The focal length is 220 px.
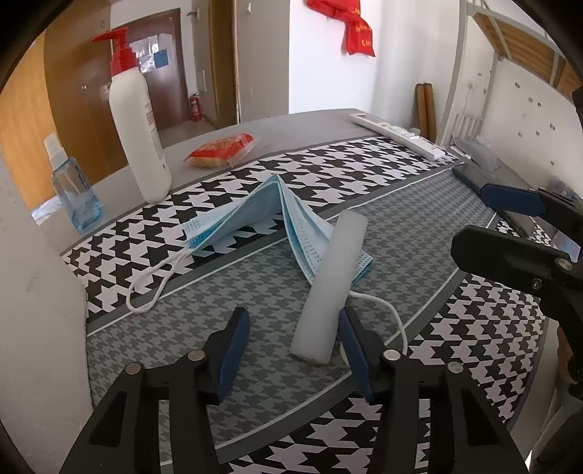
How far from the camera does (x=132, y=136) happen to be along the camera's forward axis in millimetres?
145

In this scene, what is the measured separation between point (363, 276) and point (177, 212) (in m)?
0.174

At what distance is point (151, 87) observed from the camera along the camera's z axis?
2.077 m

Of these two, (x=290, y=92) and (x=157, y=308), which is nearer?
(x=157, y=308)

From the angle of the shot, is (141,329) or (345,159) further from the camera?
(345,159)

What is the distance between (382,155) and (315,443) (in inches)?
12.91

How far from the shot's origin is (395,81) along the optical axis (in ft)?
4.136

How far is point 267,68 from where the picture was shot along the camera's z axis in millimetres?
1039

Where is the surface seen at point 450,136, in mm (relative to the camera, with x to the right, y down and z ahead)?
(1011, -757, 1032)

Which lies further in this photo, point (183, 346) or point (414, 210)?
point (414, 210)

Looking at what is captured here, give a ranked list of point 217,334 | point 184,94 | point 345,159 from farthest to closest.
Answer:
point 184,94
point 345,159
point 217,334

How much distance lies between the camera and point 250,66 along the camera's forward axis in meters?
1.181

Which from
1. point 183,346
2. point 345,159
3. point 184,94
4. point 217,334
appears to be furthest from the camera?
point 184,94

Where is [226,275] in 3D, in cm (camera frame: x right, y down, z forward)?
(-4.6, 1.5, 15.0)

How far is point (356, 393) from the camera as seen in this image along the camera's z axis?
0.101m

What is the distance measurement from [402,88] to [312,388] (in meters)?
2.130

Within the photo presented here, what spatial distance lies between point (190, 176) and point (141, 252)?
0.117 metres

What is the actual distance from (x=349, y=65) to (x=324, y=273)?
1.541 m

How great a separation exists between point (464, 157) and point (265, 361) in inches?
60.28

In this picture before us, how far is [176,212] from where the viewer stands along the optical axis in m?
0.194

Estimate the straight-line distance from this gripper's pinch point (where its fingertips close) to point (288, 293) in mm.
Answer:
15

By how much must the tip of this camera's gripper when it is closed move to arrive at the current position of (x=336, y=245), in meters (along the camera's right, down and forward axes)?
(0.028, -0.040, 0.015)

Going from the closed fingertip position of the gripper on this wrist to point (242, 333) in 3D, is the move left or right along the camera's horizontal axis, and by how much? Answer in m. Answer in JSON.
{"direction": "left", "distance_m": 0.024}

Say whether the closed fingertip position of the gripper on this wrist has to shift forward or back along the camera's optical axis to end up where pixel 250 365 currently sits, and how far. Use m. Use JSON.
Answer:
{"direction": "back", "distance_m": 0.019}

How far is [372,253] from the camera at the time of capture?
163 mm

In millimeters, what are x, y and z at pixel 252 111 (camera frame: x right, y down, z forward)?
(-319, -1105, 1476)

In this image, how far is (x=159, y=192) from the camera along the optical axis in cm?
19.9
